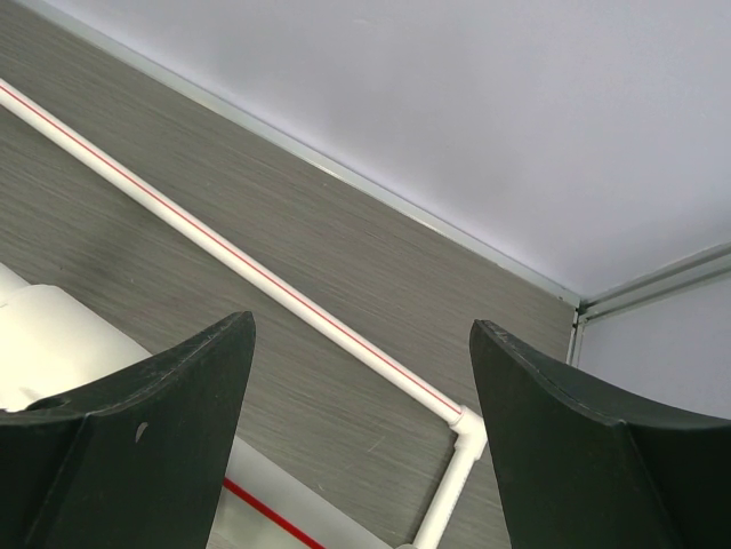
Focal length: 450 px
Measured from the camera, the spot at (25, 527) is 5.8 centimeters away.
The spot at (452, 97) has a depth from the camera of 51.4 centimeters.
The estimated depth of the spot at (471, 476) from the camera is 55.4 centimeters.
The z-distance from the camera to the spot at (530, 316) is 67.3 centimeters.
Between the spot at (548, 220) and the spot at (704, 208), the greater distance from the camera belongs to the spot at (548, 220).
The range from the camera to the spot at (254, 88) is 61.3 centimeters.
The spot at (471, 476) lies at a distance from the spot at (254, 88) of about 58.5 centimeters.
